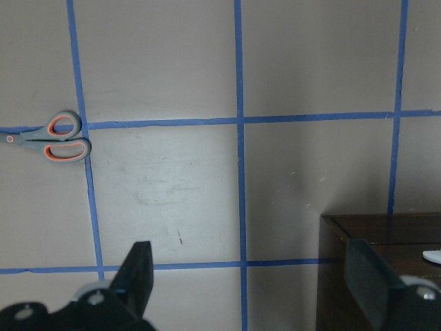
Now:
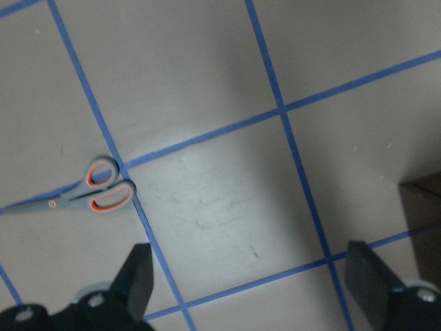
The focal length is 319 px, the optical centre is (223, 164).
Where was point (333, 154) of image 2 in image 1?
[273, 172]
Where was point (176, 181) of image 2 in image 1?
[129, 154]
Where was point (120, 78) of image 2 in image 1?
[107, 47]
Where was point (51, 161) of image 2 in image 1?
[21, 100]
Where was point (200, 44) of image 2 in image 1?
[186, 41]
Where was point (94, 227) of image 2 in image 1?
[42, 172]
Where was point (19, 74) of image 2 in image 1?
[18, 14]
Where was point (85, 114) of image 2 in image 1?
[66, 68]
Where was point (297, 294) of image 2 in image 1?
[206, 287]
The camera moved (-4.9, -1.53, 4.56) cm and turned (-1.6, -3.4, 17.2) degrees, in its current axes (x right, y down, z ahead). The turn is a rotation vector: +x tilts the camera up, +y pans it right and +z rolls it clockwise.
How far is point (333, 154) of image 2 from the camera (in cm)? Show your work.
Match in image 1: (273, 172)
Lens distortion: small
With the camera's turn undone = (273, 172) rotated by (1.6, 3.4, -17.2) degrees = (291, 145)
Parallax in x = 291 − 333 = -42 px
Pixels from centre = 291 − 223 = 68 px
Depth = (focal length × move right − pixels from centre × move ahead) / parallax = (319 × (-4.9) − 68 × 4.56) / (-42) = (-1563.1 − 310.08) / (-42) = -1873.18 / (-42) = 44.6 cm
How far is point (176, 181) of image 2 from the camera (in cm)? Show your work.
Match in image 1: (129, 154)
Lens distortion: small
With the camera's turn undone = (129, 154) rotated by (1.6, 3.4, -17.2) degrees = (149, 170)
Parallax in x = 149 − 176 = -27 px
Pixels from centre = 149 − 223 = -74 px
Depth = (focal length × move right − pixels from centre × move ahead) / parallax = (319 × (-4.9) − (-74) × 4.56) / (-27) = (-1563.1 − (-337.44)) / (-27) = -1225.66 / (-27) = 45.4 cm
